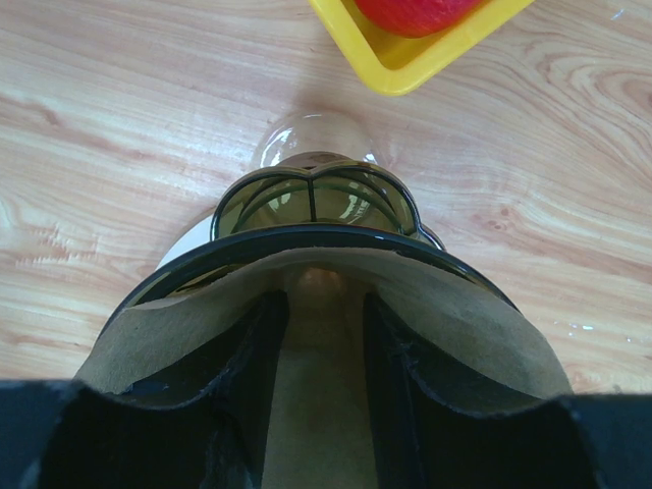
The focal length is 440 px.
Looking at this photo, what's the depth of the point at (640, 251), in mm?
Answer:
315 mm
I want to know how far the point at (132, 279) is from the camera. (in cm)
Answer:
31.8 cm
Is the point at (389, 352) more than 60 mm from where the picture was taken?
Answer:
Yes
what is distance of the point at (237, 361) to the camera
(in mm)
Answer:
85 mm
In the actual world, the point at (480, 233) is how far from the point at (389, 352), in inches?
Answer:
9.3 in
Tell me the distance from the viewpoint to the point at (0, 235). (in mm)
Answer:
304 mm
